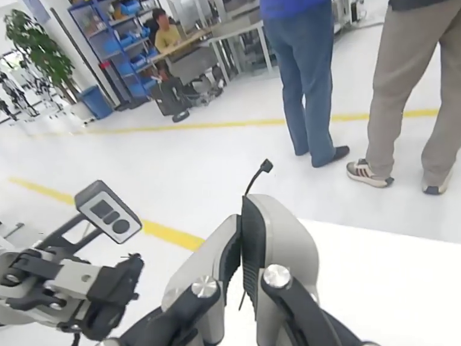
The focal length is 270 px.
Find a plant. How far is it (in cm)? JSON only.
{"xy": [28, 34], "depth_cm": 425.0}
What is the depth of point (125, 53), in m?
4.333
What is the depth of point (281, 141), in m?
2.261
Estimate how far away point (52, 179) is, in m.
3.495
